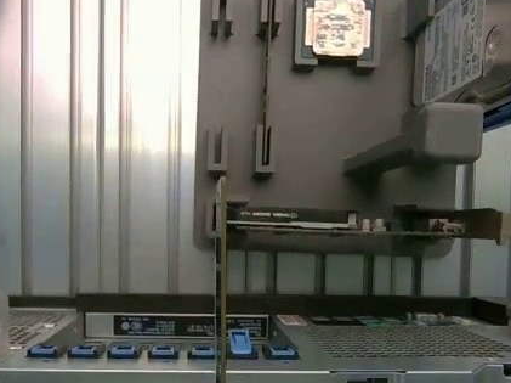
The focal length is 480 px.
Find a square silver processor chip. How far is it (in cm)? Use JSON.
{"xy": [340, 23], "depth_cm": 35.9}
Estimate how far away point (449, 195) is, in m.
0.38
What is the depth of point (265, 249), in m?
0.39
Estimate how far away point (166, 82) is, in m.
0.38
